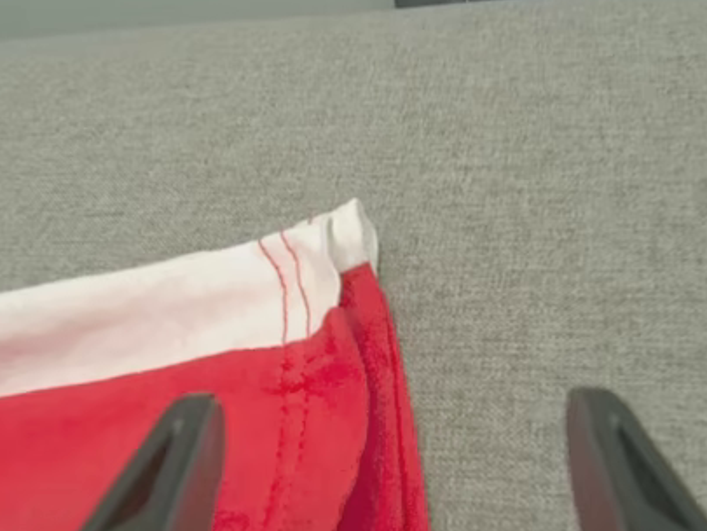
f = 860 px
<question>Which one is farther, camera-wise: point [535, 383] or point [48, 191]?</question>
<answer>point [48, 191]</answer>
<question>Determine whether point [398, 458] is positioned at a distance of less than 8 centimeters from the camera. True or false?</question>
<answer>false</answer>
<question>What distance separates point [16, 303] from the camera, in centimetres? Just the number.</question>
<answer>17.6</answer>
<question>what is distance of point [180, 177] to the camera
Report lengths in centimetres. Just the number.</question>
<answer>22.5</answer>
